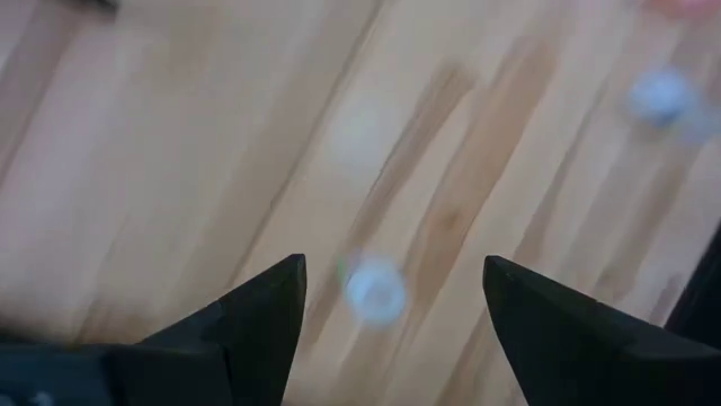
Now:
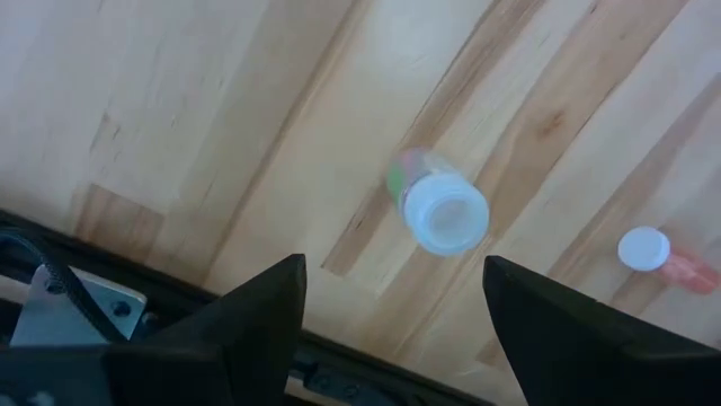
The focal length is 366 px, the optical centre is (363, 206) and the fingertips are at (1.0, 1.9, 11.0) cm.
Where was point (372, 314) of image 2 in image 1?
[338, 378]
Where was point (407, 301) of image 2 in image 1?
[367, 362]
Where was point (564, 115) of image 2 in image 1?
[460, 212]
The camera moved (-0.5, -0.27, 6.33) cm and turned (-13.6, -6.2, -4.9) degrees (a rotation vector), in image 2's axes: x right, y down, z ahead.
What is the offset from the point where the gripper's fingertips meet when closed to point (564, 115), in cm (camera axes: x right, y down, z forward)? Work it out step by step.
In image 1: (460, 212)
Lens distortion: small
With the camera's turn undone = (460, 212) rotated by (13.6, 6.2, 4.9) degrees = (510, 133)
Shift in x = 510 - 564 = -54 px
Pixels from centre = 510 - 363 = 147 px
Depth = (focal length * move right - pixels from centre * move ahead) / shift = (366 * (-0.5) - 147 * 6.33) / (-54) = (-183 - 930.51) / (-54) = -1113.51 / (-54) = 20.6 cm
Right of the camera = (x - centre x) * depth / focal length = (564 - 363) * 20.6 / 366 = 11.3 cm
Down from the camera = (y - centre y) * depth / focal length = (115 - 206) * 20.6 / 366 = -5.1 cm
From the fingertips = (right, down, depth) - fingertips = (11.3, -5.1, 20.6) - (1.0, 1.9, 11.0) = (10.3, -7.0, 9.6) cm
If I closed now, would that point be between the fingertips? no
